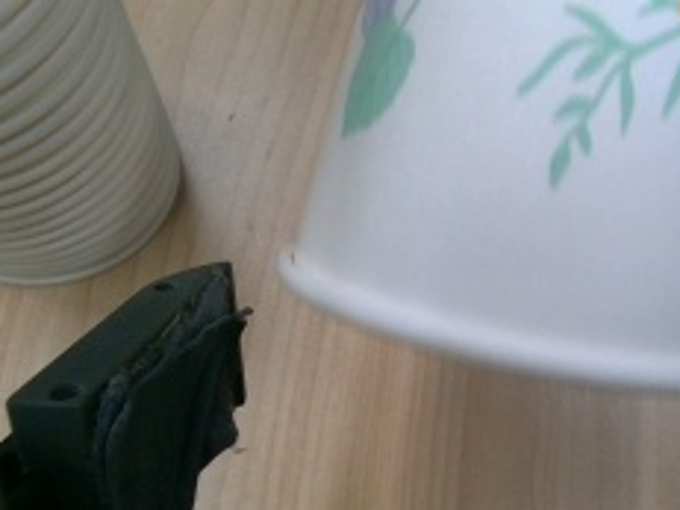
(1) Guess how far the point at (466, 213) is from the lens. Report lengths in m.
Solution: 0.076 meters.
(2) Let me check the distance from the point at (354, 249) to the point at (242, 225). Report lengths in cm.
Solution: 12.2 centimeters.
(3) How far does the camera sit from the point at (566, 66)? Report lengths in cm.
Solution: 7.1 centimeters.
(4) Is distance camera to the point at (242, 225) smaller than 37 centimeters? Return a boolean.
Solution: True
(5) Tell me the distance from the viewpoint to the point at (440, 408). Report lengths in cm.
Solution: 18.3 centimeters.
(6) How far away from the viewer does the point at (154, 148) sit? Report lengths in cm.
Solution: 18.2 centimeters.
